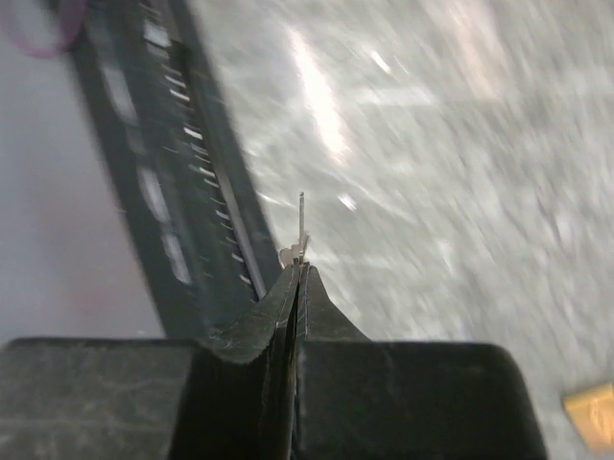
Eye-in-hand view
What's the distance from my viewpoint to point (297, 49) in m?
0.304 m.
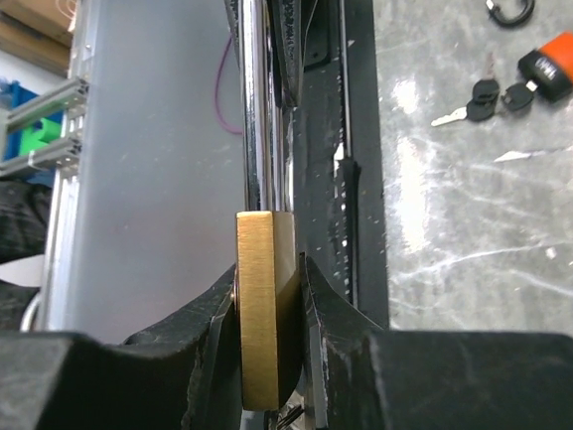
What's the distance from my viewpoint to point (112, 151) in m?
0.644 m.
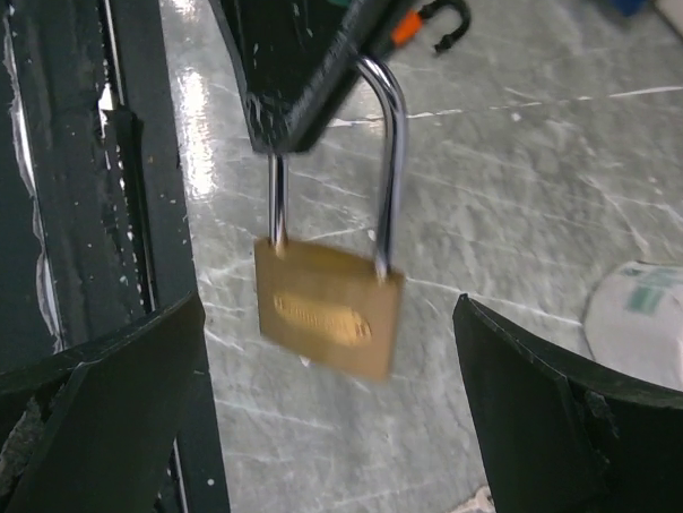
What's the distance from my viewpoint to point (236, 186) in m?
0.327 m.
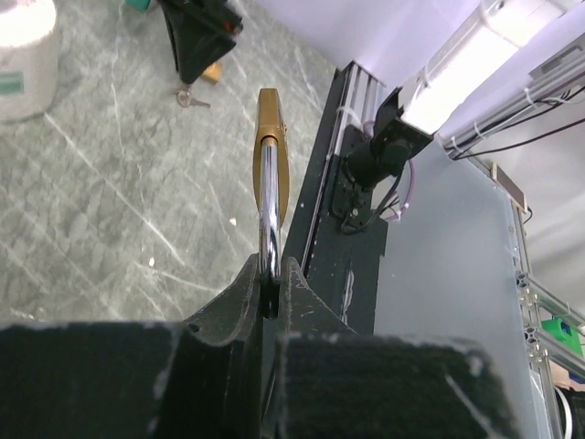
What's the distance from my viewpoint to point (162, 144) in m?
0.409 m.
